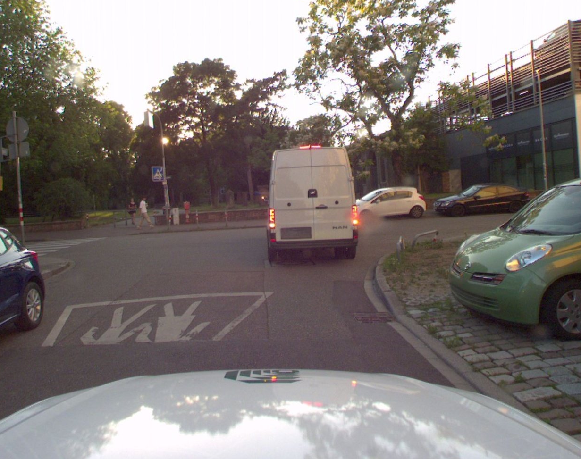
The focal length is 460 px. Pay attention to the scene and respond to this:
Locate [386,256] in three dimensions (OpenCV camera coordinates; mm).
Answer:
(1971, 551, 9915)

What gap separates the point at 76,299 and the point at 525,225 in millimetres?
6672

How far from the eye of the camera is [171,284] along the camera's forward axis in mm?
8213

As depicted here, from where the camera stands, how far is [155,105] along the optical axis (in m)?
41.3

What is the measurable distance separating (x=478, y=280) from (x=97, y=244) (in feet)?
52.7

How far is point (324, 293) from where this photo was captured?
24.3 feet

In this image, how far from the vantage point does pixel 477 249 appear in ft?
17.8

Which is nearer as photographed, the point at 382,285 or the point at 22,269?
the point at 22,269

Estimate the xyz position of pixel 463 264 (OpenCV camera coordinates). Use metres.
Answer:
(1.92, 0.38, 5.38)

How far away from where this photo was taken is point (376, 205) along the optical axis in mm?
22456

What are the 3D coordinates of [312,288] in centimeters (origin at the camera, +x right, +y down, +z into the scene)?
(33, 97, 780)

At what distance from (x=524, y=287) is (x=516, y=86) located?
1467 inches

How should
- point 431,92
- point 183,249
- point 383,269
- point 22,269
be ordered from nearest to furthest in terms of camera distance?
point 22,269 → point 383,269 → point 183,249 → point 431,92

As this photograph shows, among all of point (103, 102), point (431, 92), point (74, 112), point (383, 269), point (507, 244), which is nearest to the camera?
point (507, 244)

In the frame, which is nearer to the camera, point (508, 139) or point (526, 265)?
point (526, 265)

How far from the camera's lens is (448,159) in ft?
114

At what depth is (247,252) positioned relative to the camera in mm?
12513

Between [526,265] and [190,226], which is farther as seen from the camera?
[190,226]

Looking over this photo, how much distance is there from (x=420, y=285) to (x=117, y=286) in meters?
5.29

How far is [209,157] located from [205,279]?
32.8 meters

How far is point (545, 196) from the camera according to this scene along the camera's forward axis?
5782 mm

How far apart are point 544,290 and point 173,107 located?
39406 mm

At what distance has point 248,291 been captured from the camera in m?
7.56
